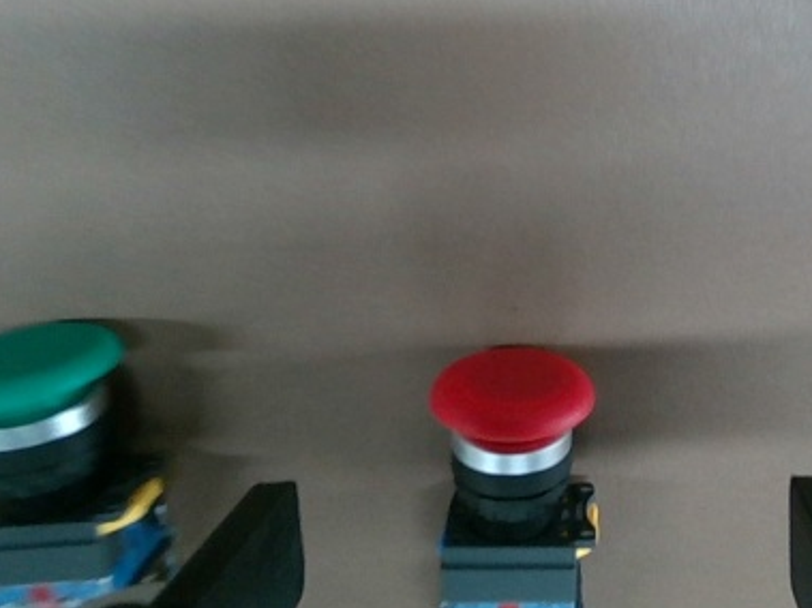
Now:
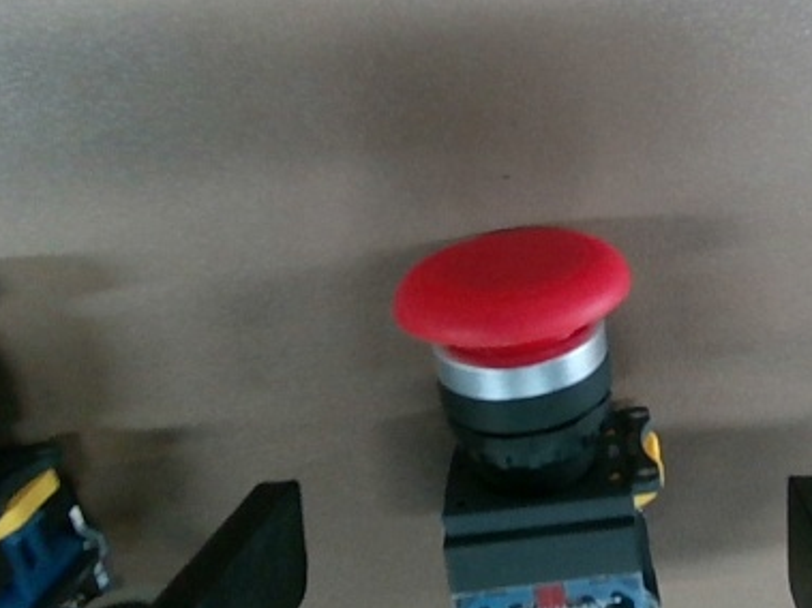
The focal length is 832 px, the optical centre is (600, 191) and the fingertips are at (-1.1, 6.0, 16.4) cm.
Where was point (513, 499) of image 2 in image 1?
[492, 542]
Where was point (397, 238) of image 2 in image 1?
[431, 342]
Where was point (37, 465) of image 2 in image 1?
[148, 473]
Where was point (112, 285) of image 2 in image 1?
[217, 348]
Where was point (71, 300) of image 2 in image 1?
[186, 355]
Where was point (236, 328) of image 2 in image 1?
[306, 390]
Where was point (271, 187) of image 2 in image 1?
[346, 295]
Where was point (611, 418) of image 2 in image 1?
[567, 491]
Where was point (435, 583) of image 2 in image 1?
[431, 594]
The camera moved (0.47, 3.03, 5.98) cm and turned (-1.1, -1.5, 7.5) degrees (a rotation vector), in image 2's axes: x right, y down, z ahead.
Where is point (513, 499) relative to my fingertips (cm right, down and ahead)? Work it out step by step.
Match in image 1: (492, 542)
Lens distortion: small
Corrected for the turn = (492, 542) rotated by (1.1, 1.5, -7.5) degrees = (560, 532)
Disparity in x = 560 − 513 = 47 px
Pixels from centre = 560 − 600 = -40 px
Depth = (focal length × move right − pixels from centre × move ahead) / disparity = (832 × 0.47 − (-40) × 5.98) / 47 = (391.04 − (-239.2)) / 47 = 630.24 / 47 = 13.4 cm
Right of the camera = (x − centre x) × depth / focal length = (513 − 600) × 13.4 / 832 = -1.4 cm
Down from the camera = (y − centre y) × depth / focal length = (499 − 191) × 13.4 / 832 = 5.0 cm
From the fingertips = (right, down, depth) − fingertips = (-1.4, 5.0, 13.4) − (-1.1, 6.0, 16.4) = (-0.3, -1.0, -3.0) cm
Would closing now pinch that exact spot? maybe
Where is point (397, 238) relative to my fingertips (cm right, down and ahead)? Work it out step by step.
Match in image 1: (431, 342)
Lens distortion: small
Corrected for the turn = (431, 342) rotated by (1.1, 1.5, -7.5) degrees = (474, 344)
Disparity in y = 344 − 238 = 106 px
Pixels from centre = 344 − 191 = 153 px
Depth = (focal length × move down − pixels from centre × move ahead) / disparity = (832 × 3.03 − 153 × 5.98) / 106 = (2520.96 − 914.94) / 106 = 1606.02 / 106 = 15.2 cm
Right of the camera = (x − centre x) × depth / focal length = (397 − 600) × 15.2 / 832 = -3.7 cm
Down from the camera = (y − centre y) × depth / focal length = (238 − 191) × 15.2 / 832 = 0.9 cm
From the fingertips = (right, down, depth) − fingertips = (-3.7, 0.9, 15.2) − (-1.1, 6.0, 16.4) = (-2.6, -5.1, -1.2) cm
Would closing now pinch that exact spot? no
